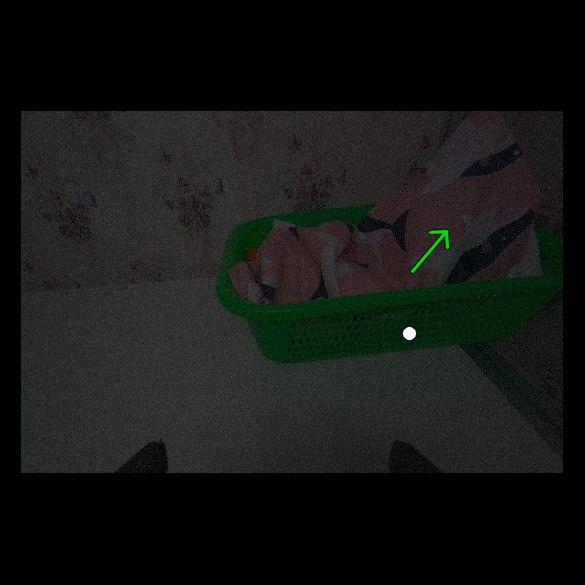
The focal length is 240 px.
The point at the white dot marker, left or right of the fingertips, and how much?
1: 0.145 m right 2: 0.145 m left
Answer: 1
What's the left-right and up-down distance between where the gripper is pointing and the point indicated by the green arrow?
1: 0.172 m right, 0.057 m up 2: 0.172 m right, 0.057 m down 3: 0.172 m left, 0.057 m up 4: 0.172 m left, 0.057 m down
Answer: 1
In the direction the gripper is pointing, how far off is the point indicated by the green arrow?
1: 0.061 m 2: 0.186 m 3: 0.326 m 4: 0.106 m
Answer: 2
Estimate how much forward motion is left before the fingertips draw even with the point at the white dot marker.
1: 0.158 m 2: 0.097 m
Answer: 1
